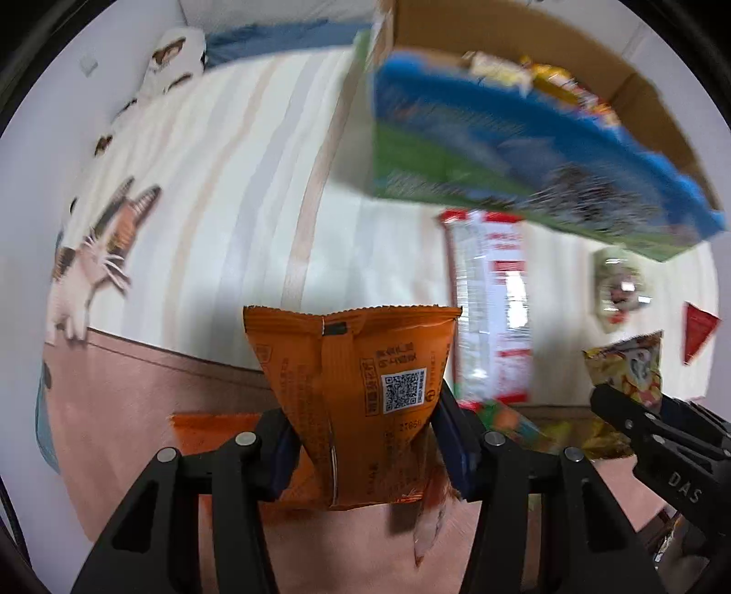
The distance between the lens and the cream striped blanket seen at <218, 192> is 0.193 metres.
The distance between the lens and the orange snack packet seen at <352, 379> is 0.085 metres.
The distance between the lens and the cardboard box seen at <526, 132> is 0.108 metres.
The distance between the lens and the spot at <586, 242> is 0.198 metres.
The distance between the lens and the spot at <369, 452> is 0.093 metres.
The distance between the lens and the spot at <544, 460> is 0.067 metres.
